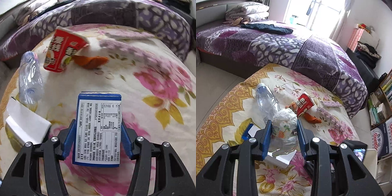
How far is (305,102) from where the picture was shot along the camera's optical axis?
28.9 cm

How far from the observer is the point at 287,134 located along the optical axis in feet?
0.34

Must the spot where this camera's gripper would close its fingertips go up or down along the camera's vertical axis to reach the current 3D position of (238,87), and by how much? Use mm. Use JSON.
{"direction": "up", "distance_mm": 77}

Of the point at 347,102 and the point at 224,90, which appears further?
the point at 224,90

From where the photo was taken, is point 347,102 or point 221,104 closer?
point 221,104

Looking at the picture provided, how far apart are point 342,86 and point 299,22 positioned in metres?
2.40

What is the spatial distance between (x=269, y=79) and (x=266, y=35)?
396 millimetres

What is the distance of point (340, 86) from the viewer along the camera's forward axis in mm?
485

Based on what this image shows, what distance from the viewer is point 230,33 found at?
0.48 meters

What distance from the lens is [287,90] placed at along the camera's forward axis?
36.8 centimetres

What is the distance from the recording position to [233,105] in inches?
10.48

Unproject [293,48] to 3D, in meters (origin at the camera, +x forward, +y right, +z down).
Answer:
(0.475, 0.005, -0.282)

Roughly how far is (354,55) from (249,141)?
7.100 ft

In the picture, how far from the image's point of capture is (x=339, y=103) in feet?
1.38

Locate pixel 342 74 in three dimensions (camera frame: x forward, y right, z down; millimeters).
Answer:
(475, 286, -134)

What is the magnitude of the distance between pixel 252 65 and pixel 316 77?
0.40m

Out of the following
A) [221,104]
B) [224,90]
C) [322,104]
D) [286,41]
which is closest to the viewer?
[221,104]

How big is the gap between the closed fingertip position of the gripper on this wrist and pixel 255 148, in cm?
6.6

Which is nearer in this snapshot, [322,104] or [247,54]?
[322,104]

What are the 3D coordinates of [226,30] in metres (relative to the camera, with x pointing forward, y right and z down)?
(0.537, -0.630, -0.678)

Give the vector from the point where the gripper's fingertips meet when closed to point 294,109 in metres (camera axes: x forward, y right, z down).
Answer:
(0.154, 0.017, -0.002)

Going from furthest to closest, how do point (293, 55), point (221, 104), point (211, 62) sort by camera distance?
point (211, 62) → point (293, 55) → point (221, 104)

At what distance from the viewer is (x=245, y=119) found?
255 millimetres

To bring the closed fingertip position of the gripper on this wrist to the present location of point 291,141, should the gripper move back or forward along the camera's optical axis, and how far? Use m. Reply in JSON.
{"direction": "back", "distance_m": 0.027}

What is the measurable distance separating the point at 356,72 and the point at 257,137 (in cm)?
78.0

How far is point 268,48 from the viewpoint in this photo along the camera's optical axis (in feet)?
1.49

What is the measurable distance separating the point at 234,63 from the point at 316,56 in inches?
22.26
